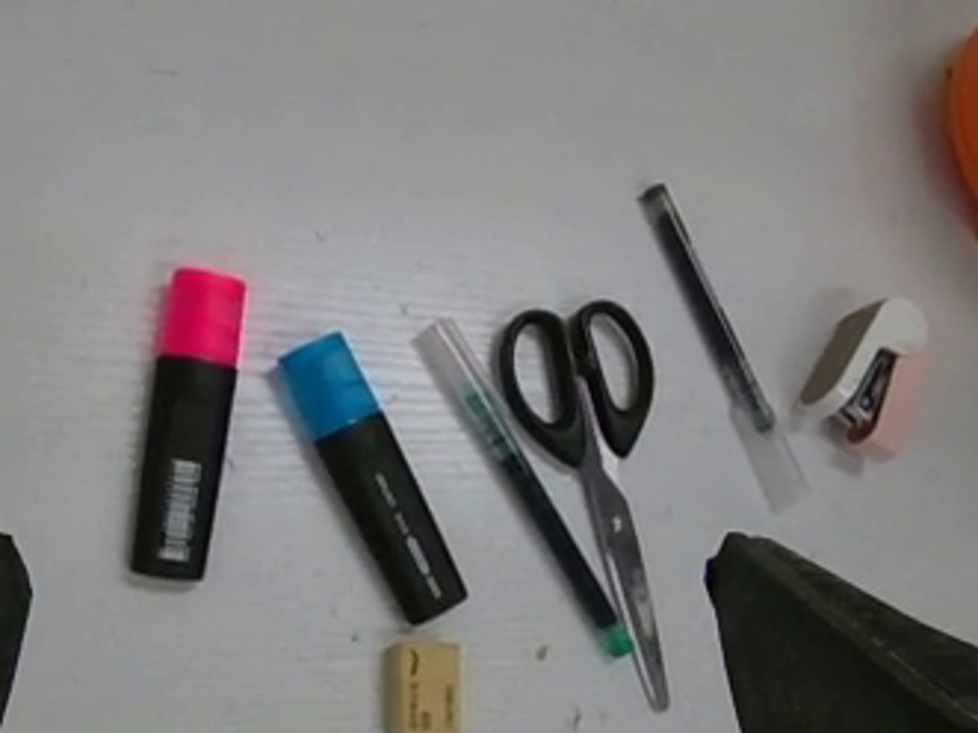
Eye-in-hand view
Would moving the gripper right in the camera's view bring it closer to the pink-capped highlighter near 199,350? no
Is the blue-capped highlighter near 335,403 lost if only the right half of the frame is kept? yes
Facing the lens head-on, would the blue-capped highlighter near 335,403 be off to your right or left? right
